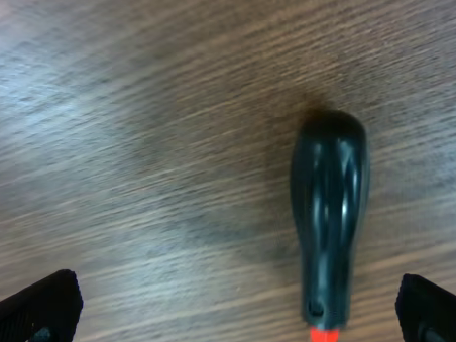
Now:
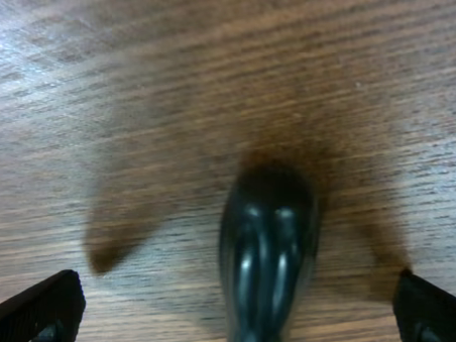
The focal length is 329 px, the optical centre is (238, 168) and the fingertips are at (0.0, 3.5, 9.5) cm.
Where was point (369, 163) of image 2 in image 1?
[402, 106]
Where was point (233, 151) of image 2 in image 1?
[292, 111]
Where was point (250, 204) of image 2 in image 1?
[314, 143]
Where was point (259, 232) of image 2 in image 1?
[324, 165]
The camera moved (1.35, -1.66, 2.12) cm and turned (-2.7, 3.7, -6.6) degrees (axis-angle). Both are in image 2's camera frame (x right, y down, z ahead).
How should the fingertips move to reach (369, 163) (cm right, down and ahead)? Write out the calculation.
In image 1: (402, 106)
Lens distortion: small
Without the rotation = (402, 106) rotated by (2.7, -3.7, 6.6) degrees = (384, 110)
Shift in y = 110 − 163 = -53 px
Pixels from centre = 110 − 168 = -58 px
Depth = (focal length × move down − pixels from centre × move ahead) / shift = (329 × (-1.66) − (-58) × 2.12) / (-53) = (-546.14 − (-122.96)) / (-53) = -423.18 / (-53) = 8.0 cm
Right of the camera = (x − centre x) × depth / focal length = (369 − 238) × 8.0 / 329 = 3.2 cm
Down from the camera = (y − centre y) × depth / focal length = (163 − 168) × 8.0 / 329 = -0.1 cm
From the fingertips = (right, down, depth) − fingertips = (3.2, -0.1, 8.0) − (0.0, 3.5, 9.5) = (3.2, -3.6, -1.5) cm
Between the fingers? no
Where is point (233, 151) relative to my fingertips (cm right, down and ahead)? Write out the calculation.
In image 1: (292, 111)
Lens distortion: small
Without the rotation = (292, 111) rotated by (2.7, -3.7, 6.6) degrees = (278, 101)
Shift in y = 101 − 151 = -50 px
Pixels from centre = 101 − 168 = -67 px
Depth = (focal length × move down − pixels from centre × move ahead) / shift = (329 × (-1.66) − (-67) × 2.12) / (-50) = (-546.14 − (-142.04)) / (-50) = -404.1 / (-50) = 8.1 cm
Right of the camera = (x − centre x) × depth / focal length = (233 − 238) × 8.1 / 329 = -0.1 cm
Down from the camera = (y − centre y) × depth / focal length = (151 − 168) × 8.1 / 329 = -0.4 cm
From the fingertips = (right, down, depth) − fingertips = (-0.1, -0.4, 8.1) − (0.0, 3.5, 9.5) = (-0.1, -3.9, -1.4) cm
Between the fingers? no
